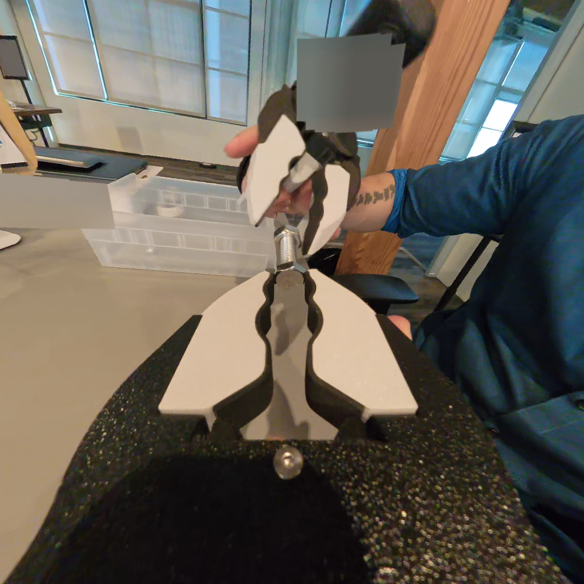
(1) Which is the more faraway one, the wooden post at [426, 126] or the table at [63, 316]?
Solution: I think the wooden post.
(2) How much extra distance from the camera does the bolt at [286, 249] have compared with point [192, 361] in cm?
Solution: by 7.0 cm
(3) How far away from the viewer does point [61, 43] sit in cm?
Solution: About 351.5 cm from the camera.
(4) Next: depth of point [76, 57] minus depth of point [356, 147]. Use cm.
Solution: Point [76, 57] is 339.6 cm farther back.
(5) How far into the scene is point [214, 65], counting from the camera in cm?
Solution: Its depth is about 386.1 cm.
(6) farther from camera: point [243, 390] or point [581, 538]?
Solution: It's point [581, 538].
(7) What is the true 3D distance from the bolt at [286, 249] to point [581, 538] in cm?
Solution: Approximately 43.0 cm.
